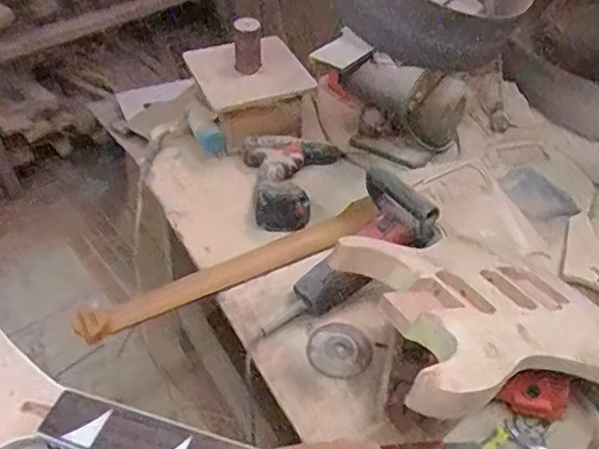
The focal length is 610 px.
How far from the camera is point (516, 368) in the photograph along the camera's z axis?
630 mm

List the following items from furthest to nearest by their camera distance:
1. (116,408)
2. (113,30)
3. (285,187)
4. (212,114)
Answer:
(113,30), (212,114), (285,187), (116,408)

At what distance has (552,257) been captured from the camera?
3.136 feet

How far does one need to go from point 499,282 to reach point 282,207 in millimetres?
366

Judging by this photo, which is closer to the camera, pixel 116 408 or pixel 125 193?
pixel 116 408

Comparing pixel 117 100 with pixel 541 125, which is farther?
pixel 117 100

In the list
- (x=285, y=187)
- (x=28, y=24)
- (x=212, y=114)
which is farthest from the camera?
(x=28, y=24)

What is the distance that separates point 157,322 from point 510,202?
0.946m

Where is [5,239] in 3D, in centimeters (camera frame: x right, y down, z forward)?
(-93.4, 4.8, 192.8)

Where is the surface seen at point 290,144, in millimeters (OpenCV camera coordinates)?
(-16, -147, 1110)

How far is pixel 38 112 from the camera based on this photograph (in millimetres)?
1889

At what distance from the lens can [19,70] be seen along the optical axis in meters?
1.919

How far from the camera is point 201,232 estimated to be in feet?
3.316

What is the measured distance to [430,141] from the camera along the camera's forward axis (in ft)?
3.761

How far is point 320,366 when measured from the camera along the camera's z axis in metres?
0.820

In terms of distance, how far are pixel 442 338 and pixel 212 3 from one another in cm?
173.1

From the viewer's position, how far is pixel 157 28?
205.3 centimetres

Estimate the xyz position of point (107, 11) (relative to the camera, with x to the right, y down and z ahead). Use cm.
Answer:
(-61.4, -68.2, 194.1)

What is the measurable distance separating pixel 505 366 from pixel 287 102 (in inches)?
26.04

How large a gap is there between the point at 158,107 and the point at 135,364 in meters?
0.743

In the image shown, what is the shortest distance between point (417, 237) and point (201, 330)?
869 millimetres

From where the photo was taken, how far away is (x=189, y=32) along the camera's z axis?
7.158ft

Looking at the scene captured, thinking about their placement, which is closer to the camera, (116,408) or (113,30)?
(116,408)
